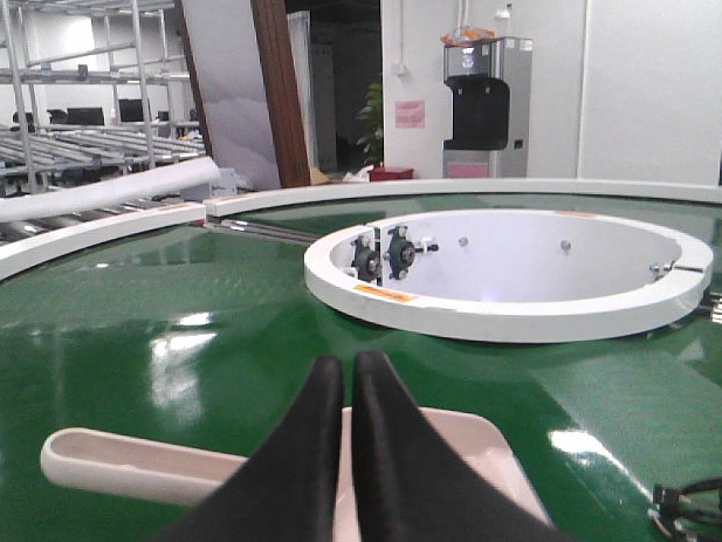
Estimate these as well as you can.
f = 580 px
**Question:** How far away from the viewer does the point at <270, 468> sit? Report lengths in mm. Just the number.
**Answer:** 77

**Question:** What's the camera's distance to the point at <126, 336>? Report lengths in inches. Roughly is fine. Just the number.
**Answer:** 27

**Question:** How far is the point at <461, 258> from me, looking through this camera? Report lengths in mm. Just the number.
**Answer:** 1185

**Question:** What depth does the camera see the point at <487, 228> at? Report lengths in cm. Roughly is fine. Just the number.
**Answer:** 118

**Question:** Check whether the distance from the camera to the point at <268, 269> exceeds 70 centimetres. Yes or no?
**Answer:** Yes

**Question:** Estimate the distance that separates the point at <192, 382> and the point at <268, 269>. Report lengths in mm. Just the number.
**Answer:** 394

